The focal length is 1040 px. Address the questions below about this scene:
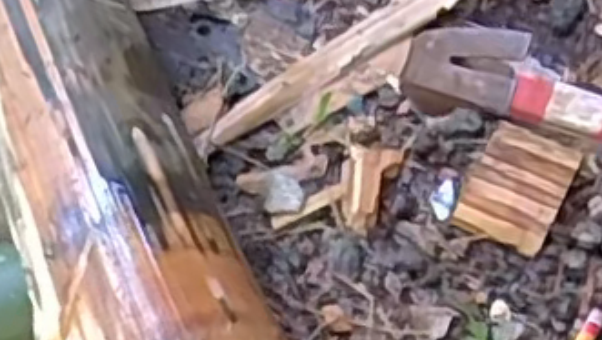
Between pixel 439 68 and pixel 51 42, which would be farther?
pixel 51 42

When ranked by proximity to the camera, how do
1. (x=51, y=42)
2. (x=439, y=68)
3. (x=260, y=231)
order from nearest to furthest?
(x=439, y=68) < (x=51, y=42) < (x=260, y=231)

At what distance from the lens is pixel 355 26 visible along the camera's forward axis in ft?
2.036

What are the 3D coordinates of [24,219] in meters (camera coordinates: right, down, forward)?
(-0.119, 0.021, 0.441)

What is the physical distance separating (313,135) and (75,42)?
0.559 ft

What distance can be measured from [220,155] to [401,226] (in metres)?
0.109

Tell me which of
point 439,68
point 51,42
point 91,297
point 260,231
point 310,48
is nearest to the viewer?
point 439,68

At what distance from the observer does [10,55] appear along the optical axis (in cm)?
47.3

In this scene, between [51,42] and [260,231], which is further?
[260,231]

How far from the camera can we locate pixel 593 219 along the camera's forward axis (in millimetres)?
580

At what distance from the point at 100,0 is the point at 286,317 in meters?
0.190

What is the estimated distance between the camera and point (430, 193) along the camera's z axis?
591mm

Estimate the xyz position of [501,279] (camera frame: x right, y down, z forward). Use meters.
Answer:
(0.108, 0.059, 0.567)

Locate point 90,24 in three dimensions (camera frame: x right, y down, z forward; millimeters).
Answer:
(-99, -68, 486)

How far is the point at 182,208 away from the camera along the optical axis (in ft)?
1.451

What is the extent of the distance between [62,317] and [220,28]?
262 millimetres

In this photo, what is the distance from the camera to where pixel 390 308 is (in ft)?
1.827

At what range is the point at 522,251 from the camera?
0.573m

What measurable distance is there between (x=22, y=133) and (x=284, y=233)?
0.174 metres

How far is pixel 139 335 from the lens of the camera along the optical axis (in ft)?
1.320

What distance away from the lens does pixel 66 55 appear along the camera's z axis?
0.469m

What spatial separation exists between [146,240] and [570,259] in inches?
9.96

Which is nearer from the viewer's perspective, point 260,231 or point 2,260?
point 2,260
